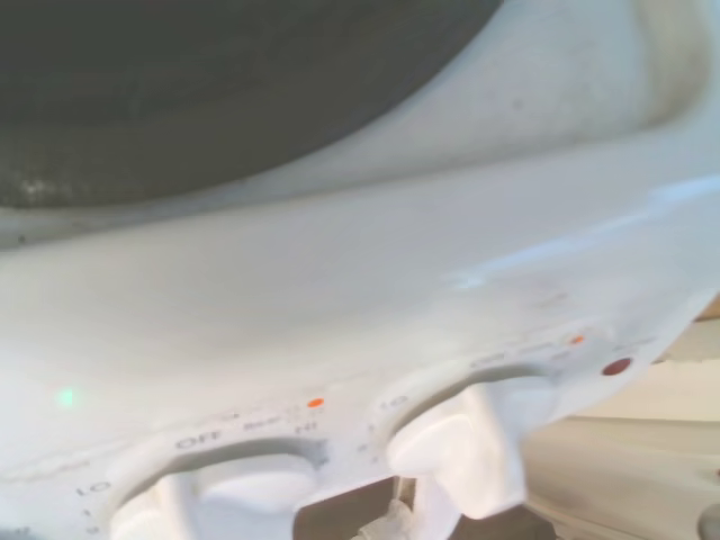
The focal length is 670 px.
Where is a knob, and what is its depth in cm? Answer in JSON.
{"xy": [251, 495], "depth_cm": 15.8}
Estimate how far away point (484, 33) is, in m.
0.152
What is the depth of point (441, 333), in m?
0.149
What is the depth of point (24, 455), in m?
0.129
